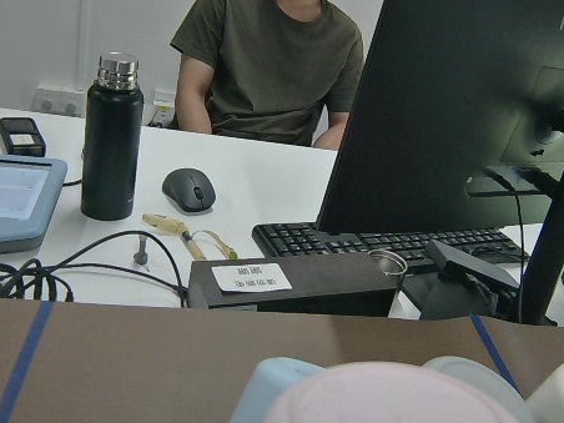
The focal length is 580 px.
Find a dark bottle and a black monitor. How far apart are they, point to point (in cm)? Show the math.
Dark bottle: at (115, 100), depth ≈ 74.0 cm
Black monitor: at (492, 44), depth ≈ 58.8 cm
Offset in the image plane ≈ 44.1 cm
Depth offset = 74.0 − 58.8 = 15.2 cm
Straight-line distance = √(offset in the image plane² + depth offset²) = √(44.1² + 15.2²) = 46.6 cm
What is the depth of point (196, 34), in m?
1.46
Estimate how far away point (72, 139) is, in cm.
101.1
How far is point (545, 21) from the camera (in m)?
0.60
